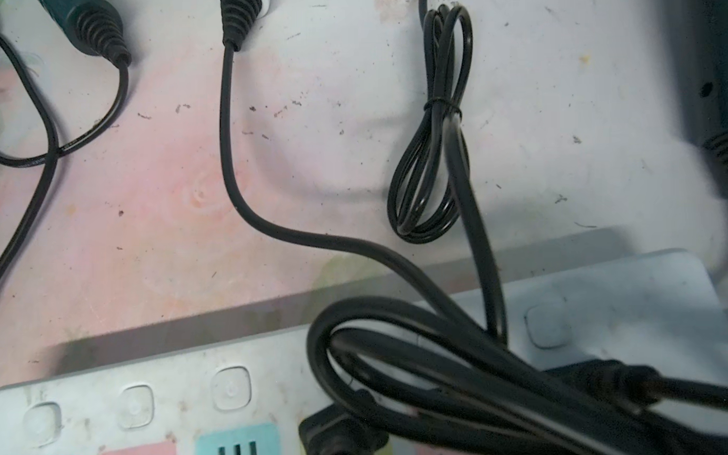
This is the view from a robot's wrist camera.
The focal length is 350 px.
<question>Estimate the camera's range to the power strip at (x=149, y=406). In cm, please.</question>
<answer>13.1 cm</answer>
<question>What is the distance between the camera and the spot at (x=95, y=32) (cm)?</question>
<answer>20.5 cm</answer>
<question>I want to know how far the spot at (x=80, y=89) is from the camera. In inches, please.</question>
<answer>8.8 in</answer>
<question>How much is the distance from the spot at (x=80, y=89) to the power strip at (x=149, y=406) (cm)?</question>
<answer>20.1 cm</answer>
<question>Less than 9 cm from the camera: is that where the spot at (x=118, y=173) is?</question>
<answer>Nope</answer>
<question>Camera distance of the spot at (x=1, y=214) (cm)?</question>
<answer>19.7 cm</answer>
